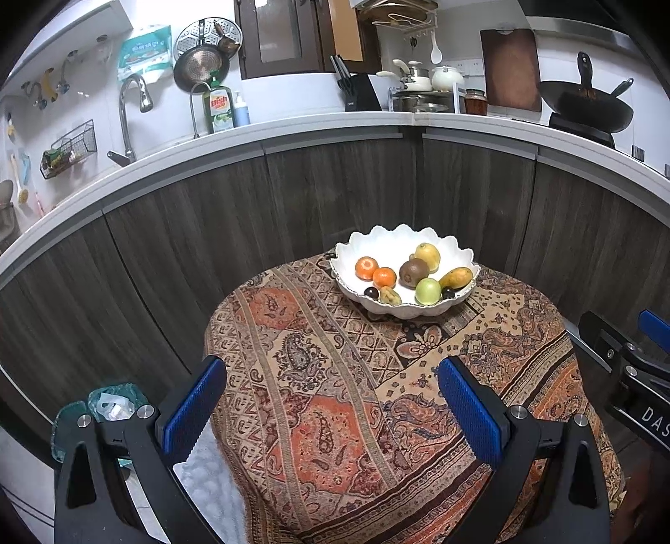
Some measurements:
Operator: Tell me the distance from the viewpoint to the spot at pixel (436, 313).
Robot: 15.2 in
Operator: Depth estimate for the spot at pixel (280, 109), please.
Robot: 35.9 in
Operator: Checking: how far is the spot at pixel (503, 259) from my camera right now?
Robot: 21.2 in
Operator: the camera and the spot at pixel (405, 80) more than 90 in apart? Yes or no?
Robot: no
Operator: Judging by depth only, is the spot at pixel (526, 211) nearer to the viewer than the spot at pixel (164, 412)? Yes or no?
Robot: no
